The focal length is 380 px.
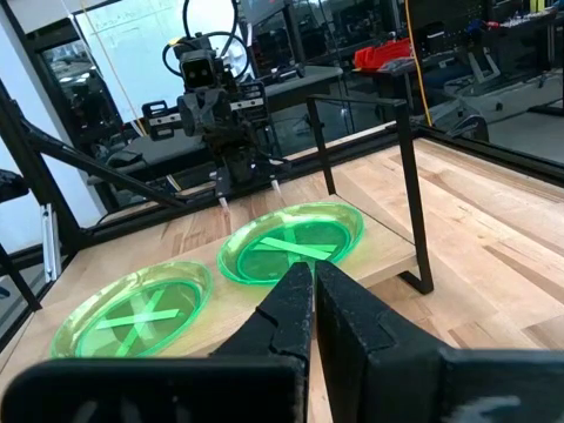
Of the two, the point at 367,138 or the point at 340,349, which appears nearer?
the point at 340,349

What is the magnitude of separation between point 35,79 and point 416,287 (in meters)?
3.675

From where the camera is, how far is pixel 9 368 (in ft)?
1.187

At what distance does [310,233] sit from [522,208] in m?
0.246

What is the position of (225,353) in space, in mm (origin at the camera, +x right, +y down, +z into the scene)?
(-9, 22, 59)

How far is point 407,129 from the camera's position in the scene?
29.1cm

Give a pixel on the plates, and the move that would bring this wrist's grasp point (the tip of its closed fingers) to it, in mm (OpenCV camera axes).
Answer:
(291, 240), offset (3, 13, 317)

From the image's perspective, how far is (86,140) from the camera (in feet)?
10.939

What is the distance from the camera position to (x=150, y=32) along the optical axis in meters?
3.004

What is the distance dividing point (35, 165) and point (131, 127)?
279.8 cm

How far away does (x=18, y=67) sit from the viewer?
2955 millimetres

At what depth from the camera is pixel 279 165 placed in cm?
79.9

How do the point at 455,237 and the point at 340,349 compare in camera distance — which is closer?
the point at 340,349

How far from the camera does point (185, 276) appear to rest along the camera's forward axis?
0.419 meters

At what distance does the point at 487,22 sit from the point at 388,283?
9.344 feet

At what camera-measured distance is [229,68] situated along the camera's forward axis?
0.602 metres

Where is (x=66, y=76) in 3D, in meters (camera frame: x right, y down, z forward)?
(-1.817, -1.133, 3.146)

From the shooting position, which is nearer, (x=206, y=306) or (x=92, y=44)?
(x=206, y=306)
